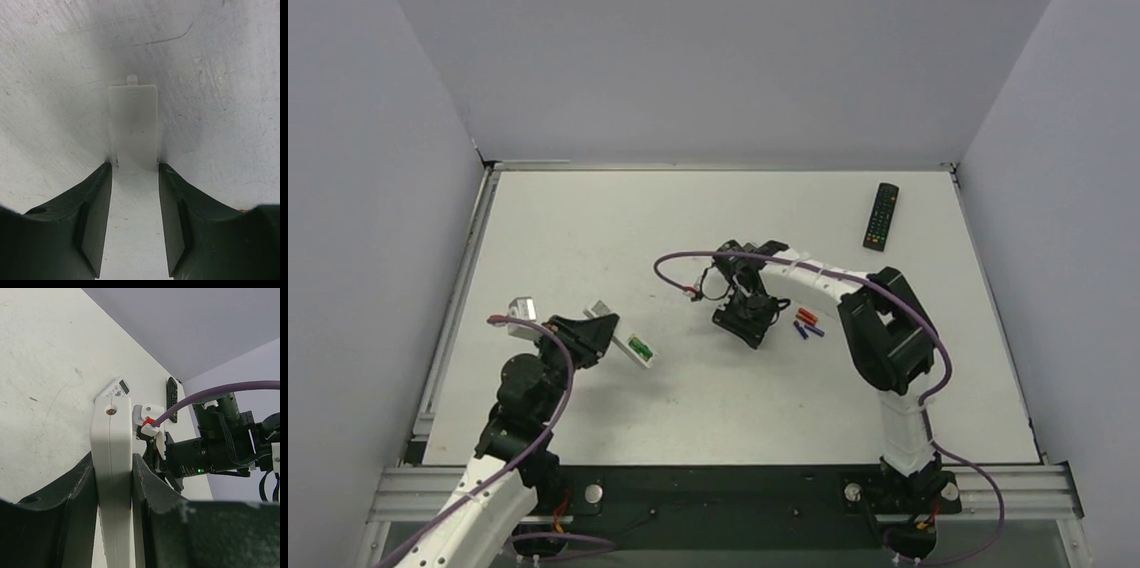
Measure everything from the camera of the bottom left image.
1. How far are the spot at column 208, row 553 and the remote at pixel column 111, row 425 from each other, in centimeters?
It comes to 8.2 centimeters.
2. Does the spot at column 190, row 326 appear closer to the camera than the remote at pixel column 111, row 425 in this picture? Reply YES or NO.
NO
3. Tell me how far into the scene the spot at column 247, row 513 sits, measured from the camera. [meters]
0.033 meters from the camera.
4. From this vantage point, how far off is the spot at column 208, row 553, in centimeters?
3.0 centimeters from the camera.
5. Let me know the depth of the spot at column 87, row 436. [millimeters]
Looks like 380 millimeters.
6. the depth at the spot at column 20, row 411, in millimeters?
It's 285 millimeters away.
